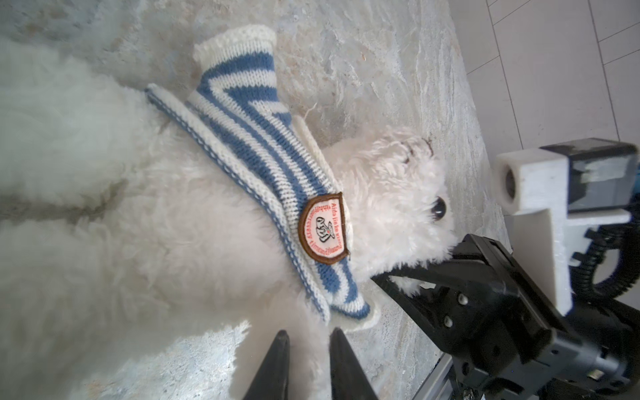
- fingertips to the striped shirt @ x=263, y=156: 22mm to the left; 60mm up; 54mm forward
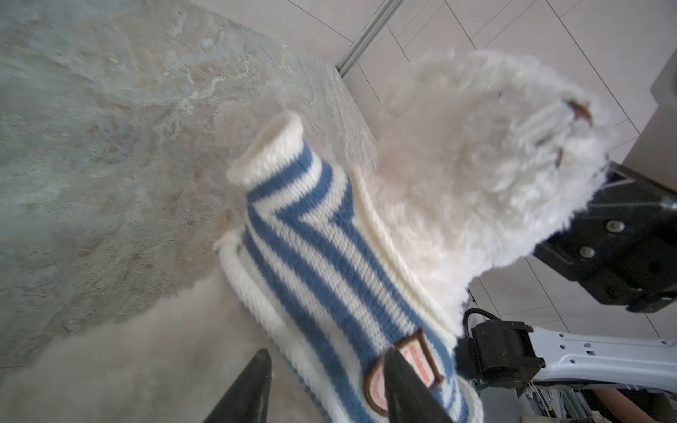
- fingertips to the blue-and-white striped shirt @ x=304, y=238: 9mm to the left; 37mm up; 27mm forward
